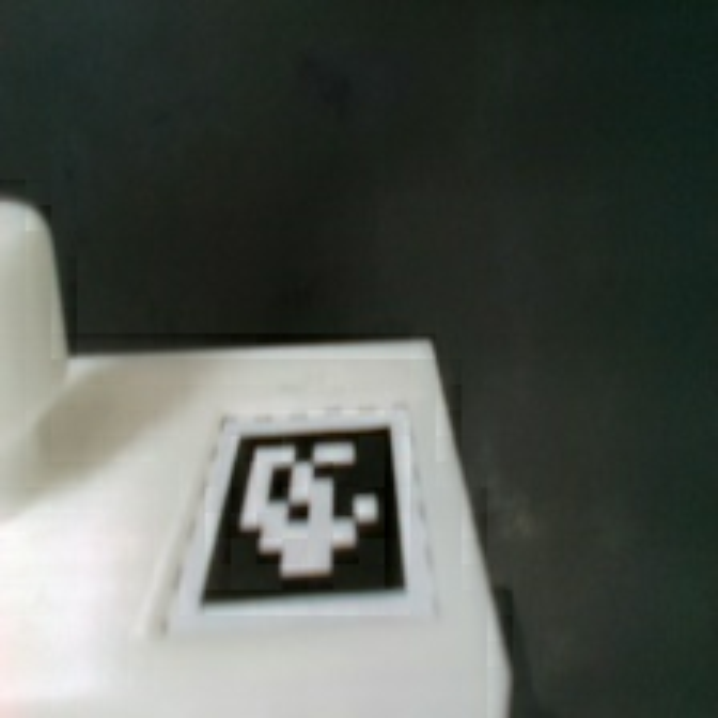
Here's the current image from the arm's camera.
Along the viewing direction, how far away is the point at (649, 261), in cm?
around 13.4 centimeters
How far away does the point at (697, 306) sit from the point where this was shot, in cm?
around 13.6 centimeters
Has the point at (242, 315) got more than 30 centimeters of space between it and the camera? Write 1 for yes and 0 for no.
0
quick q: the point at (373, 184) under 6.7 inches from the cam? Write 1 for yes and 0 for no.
1
